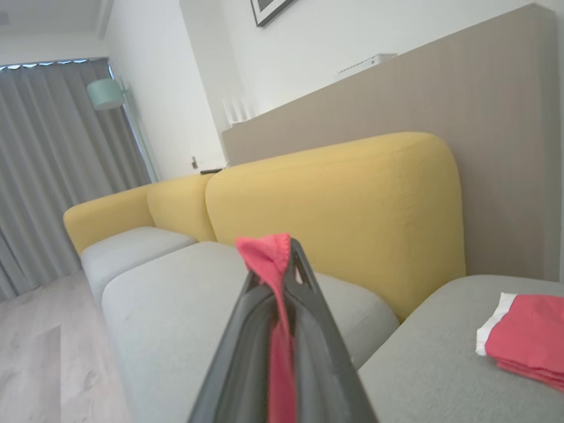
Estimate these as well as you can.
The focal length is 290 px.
Depth-wise, the point at 76,262 or the yellow backrest at pixel 337,205: which comes first? Looks like the yellow backrest at pixel 337,205.
Depth-wise, the point at 37,133 or the point at 289,90: which comes first? Looks like the point at 289,90.
Depth-wise, the point at 207,136 or the point at 86,32: which comes first? Looks like the point at 207,136.
The point at 137,129 is how far from the camera (cm)? It's 299cm away.
What's the camera depth reading for the point at 58,201 (cm)? Estimated at 275cm.
